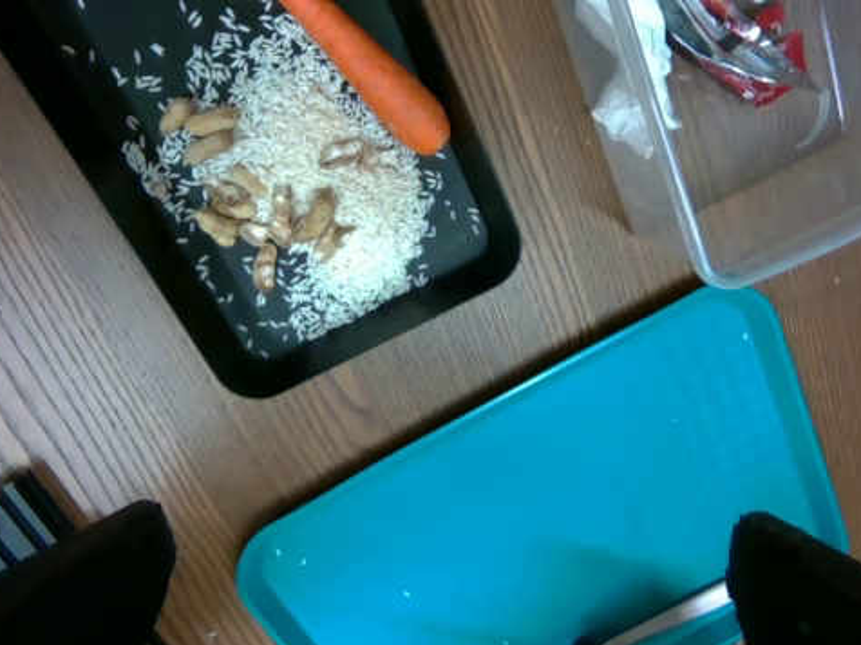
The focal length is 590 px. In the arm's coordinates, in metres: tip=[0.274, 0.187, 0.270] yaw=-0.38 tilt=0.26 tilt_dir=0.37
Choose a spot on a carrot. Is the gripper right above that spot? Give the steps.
Carrot: pixel (397, 96)
Going straight down, the gripper lands at: (365, 260)
Gap right in the image: about 0.018 m
Gap up in the image: about 0.091 m
Image right, in the arm's axes = (cos(yaw), sin(yaw)) = (cos(-0.38), sin(-0.38)) = (0.929, -0.371)
Image up, in the arm's axes = (-sin(yaw), cos(yaw)) = (0.371, 0.929)
Move = gap right * image right + gap up * image up = 0.018 * (0.929, -0.371) + 0.091 * (0.371, 0.929) = (0.050, 0.078) m
Target = tip + move = (0.274, 0.187) + (0.050, 0.078) = (0.324, 0.265) m
Distance to move = sqrt(0.050^2 + 0.078^2) = 0.093 m
Lined up (within 0.02 m)? 0.093 >= 0.02, so no
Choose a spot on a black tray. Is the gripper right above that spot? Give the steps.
Black tray: pixel (259, 362)
Going straight down, the gripper lands at: (365, 260)
Gap right in the image: about -0.066 m
Gap up in the image: about -0.062 m
Image right, in the arm's axes = (cos(yaw), sin(yaw)) = (cos(-0.38), sin(-0.38)) = (0.929, -0.371)
Image up, in the arm's axes = (-sin(yaw), cos(yaw)) = (0.371, 0.929)
Move = gap right * image right + gap up * image up = -0.066 * (0.929, -0.371) + (-0.062) * (0.371, 0.929) = (-0.084, -0.033) m
Target = tip + move = (0.274, 0.187) + (-0.084, -0.033) = (0.190, 0.154) m
Distance to move = sqrt((-0.084)^2 + (-0.033)^2) = 0.090 m
Lined up (within 0.02 m)? 0.090 >= 0.02, so no
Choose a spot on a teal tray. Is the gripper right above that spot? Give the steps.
Teal tray: pixel (536, 526)
Going straight down, the gripper lands at: (365, 260)
Gap right in the image: about 0.118 m
Gap up in the image: about -0.199 m
Image right, in the arm's axes = (cos(yaw), sin(yaw)) = (cos(-0.38), sin(-0.38)) = (0.929, -0.371)
Image up, in the arm's axes = (-sin(yaw), cos(yaw)) = (0.371, 0.929)
Move = gap right * image right + gap up * image up = 0.118 * (0.929, -0.371) + (-0.199) * (0.371, 0.929) = (0.036, -0.229) m
Target = tip + move = (0.274, 0.187) + (0.036, -0.229) = (0.310, -0.042) m
Distance to move = sqrt(0.036^2 + (-0.229)^2) = 0.232 m
Lined up (within 0.02 m)? 0.232 >= 0.02, so no
